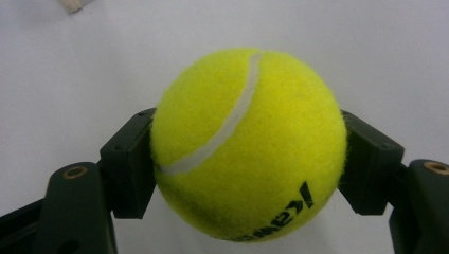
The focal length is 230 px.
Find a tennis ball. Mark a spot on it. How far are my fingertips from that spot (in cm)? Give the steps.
Where the fingertips would meet: at (242, 144), depth ~ 11.2 cm
Tennis ball: at (248, 130), depth ~ 6.4 cm
Forward = object depth - fingertip depth = 6.4 - 11.2 = -4.8 cm
Right of the fingertips ~ -0.2 cm
Down from the fingertips ~ -0.7 cm
Straight-line distance = sqrt(forward**2 + right**2 + down**2) = sqrt((-4.8)**2 + (-0.2)**2 + (-0.7)**2) = 4.9 cm
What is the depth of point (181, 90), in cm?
7.5
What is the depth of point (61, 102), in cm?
15.5
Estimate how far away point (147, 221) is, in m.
0.144
